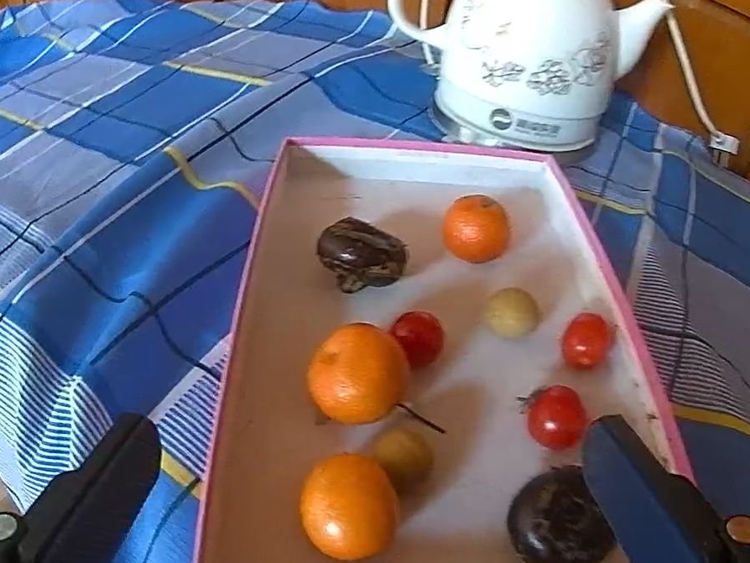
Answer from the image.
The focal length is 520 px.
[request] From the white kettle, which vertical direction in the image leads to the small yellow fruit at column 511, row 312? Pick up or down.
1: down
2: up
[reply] 1
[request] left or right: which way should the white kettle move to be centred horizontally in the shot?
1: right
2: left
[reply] 2
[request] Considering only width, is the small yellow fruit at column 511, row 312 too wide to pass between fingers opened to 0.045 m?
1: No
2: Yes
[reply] 1
